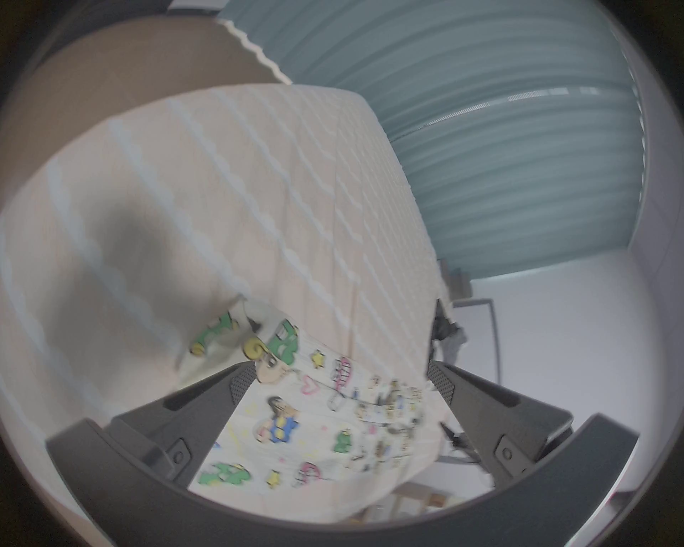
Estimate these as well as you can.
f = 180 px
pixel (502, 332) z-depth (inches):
51.7
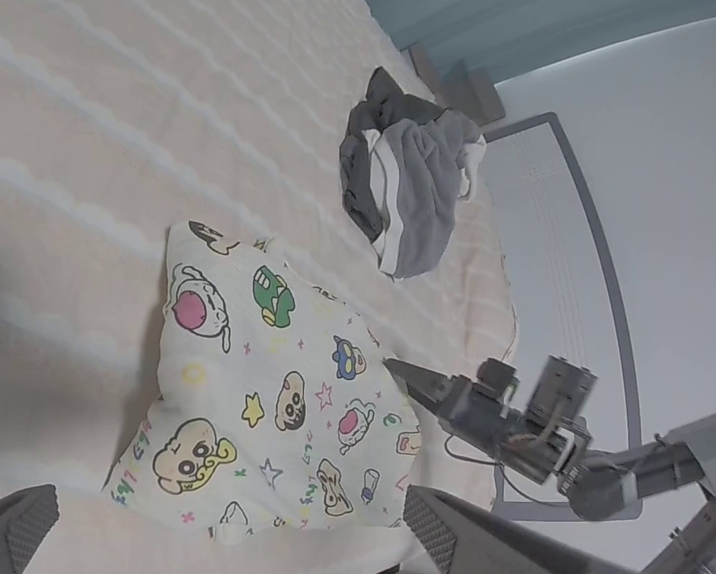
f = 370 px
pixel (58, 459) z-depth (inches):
5.4
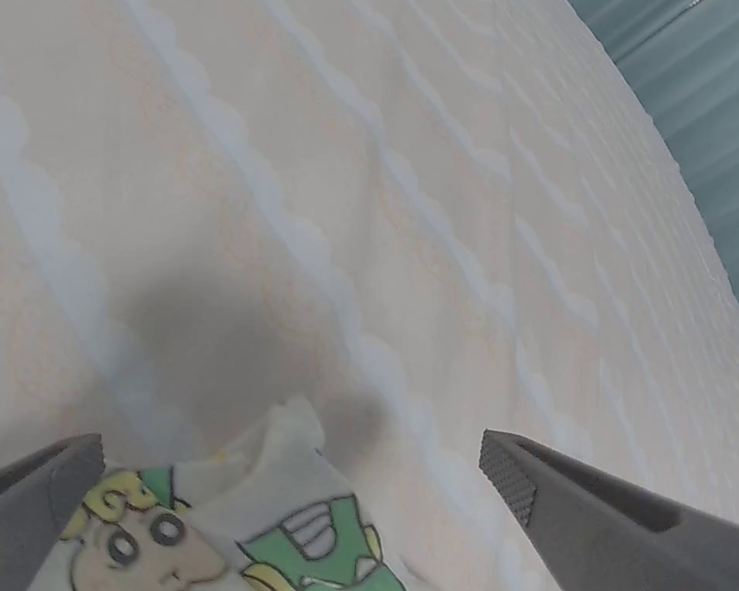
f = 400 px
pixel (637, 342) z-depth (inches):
12.7
